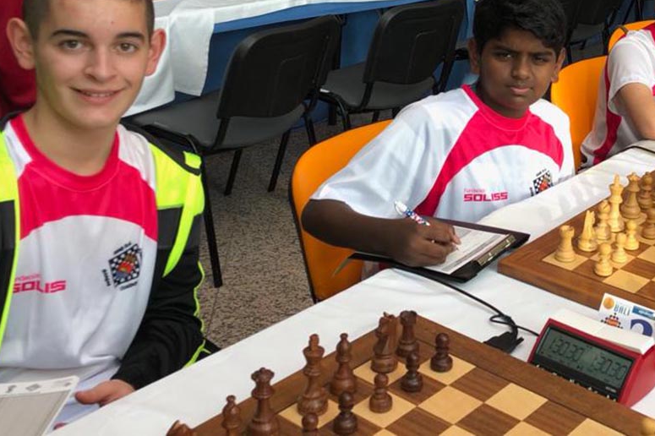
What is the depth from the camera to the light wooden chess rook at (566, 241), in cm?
169.9
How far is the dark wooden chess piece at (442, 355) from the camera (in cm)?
129.9
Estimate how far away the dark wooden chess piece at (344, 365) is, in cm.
122.3
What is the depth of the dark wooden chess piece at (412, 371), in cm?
125.2
